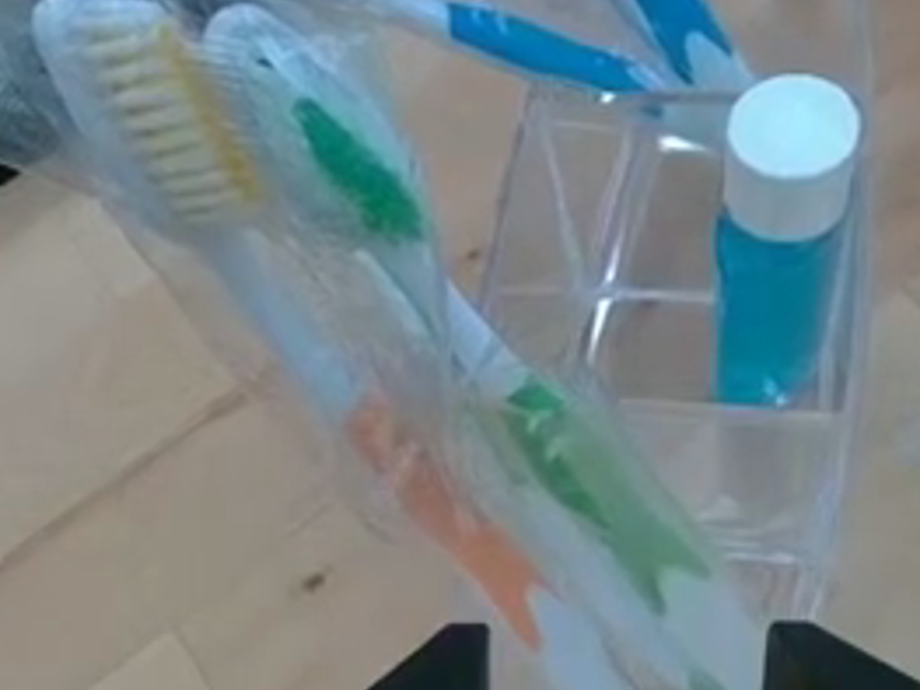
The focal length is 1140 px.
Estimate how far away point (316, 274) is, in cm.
13.4
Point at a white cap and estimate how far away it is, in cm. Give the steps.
Location: (792, 124)
Edges: (792, 75), (792, 239)
Size in the image = 239 - 75 = 164 px
Actual size ≈ 2.8 cm
Depth = focal length · actual size / size in the image = 1140 · 2.8 / 164 = 19.5 cm
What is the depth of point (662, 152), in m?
0.310
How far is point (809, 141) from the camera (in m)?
0.193
